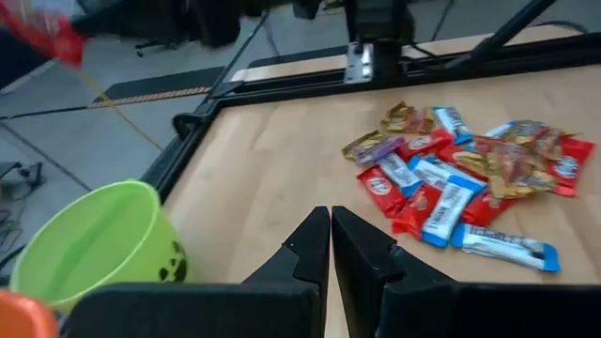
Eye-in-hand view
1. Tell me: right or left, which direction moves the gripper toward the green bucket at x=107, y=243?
Left.
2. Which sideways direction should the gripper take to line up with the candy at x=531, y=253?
Right.
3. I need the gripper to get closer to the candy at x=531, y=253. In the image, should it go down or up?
Down.
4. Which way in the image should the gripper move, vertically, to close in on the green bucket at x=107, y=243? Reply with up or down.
Down.
